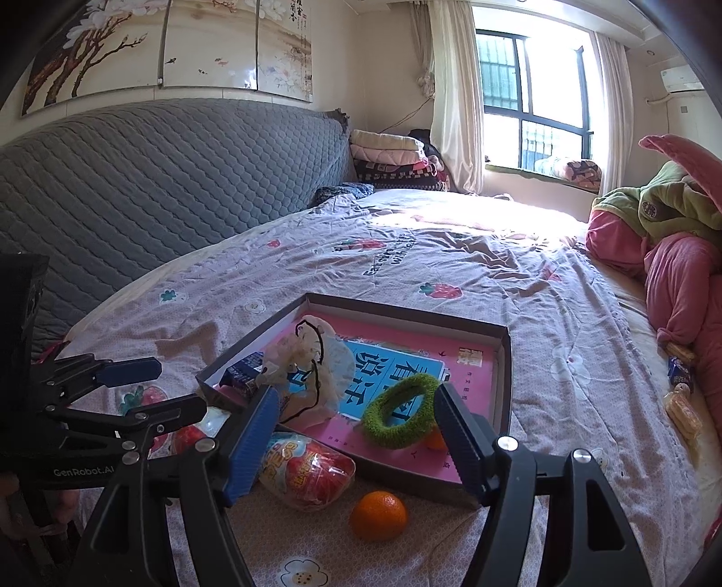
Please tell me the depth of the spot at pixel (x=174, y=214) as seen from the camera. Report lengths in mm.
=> 675
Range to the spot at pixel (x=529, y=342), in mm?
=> 334
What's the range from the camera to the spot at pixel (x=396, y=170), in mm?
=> 1725
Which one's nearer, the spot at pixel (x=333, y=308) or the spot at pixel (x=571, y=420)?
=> spot at pixel (x=571, y=420)
